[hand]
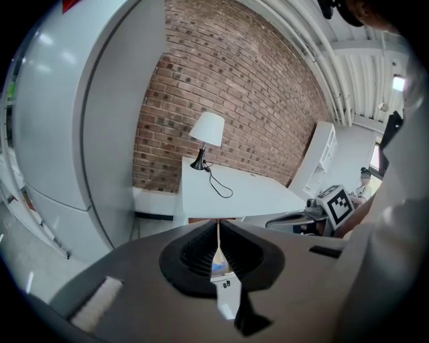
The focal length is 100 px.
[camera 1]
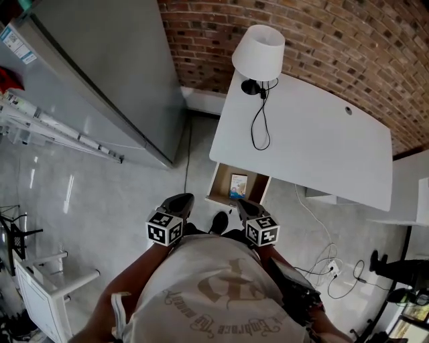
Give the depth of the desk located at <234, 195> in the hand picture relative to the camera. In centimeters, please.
About 53.5 cm.

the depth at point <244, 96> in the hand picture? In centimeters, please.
About 76.2 cm.

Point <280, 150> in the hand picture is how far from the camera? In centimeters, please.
About 117.9 cm.

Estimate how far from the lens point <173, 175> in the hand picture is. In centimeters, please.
About 87.2 cm.

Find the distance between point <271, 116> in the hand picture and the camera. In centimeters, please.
About 93.3 cm.

